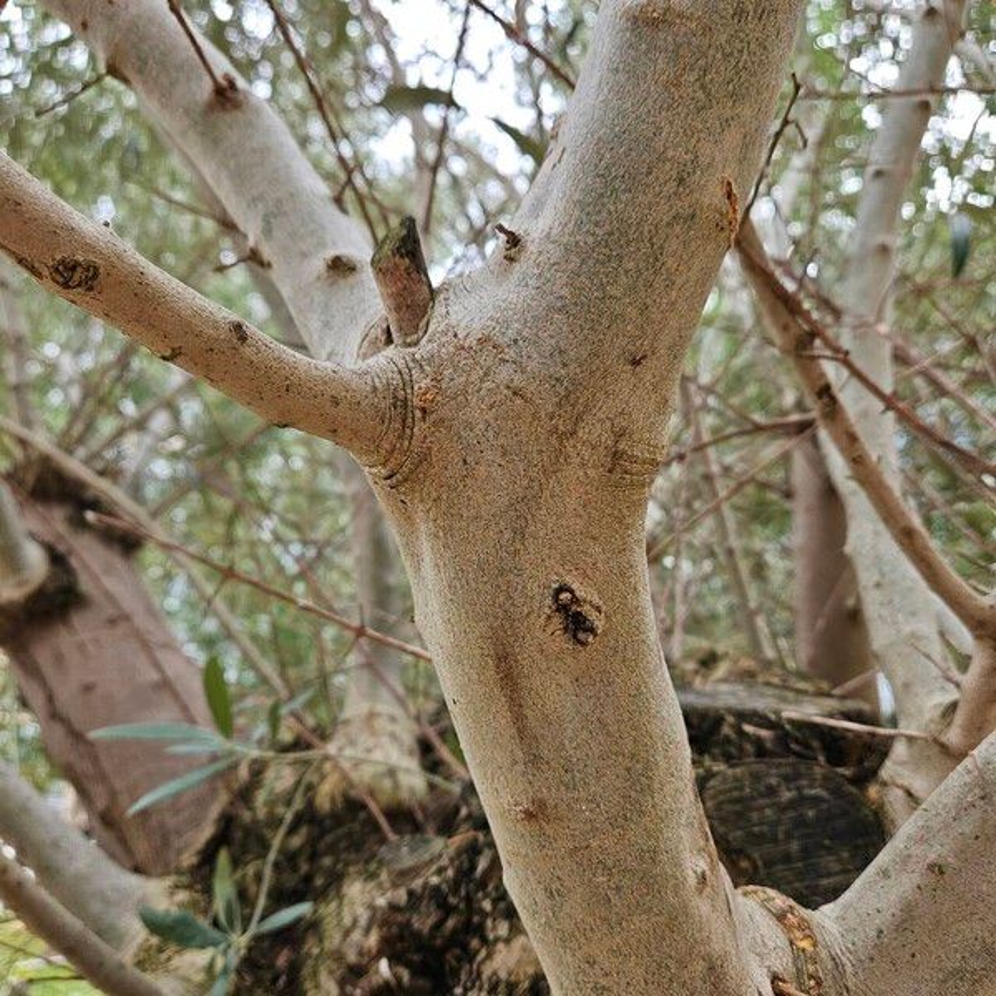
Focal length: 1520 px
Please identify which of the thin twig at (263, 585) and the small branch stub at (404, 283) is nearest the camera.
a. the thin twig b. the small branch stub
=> b. the small branch stub
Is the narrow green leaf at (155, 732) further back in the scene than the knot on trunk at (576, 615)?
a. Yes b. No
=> a. Yes
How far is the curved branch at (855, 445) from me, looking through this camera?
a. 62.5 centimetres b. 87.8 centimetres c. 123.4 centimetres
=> a. 62.5 centimetres
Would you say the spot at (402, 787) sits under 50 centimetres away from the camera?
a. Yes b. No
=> b. No
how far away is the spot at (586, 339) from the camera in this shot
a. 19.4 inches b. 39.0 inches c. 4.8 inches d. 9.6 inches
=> a. 19.4 inches
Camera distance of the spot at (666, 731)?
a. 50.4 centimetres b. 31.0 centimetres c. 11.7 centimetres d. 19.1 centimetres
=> a. 50.4 centimetres
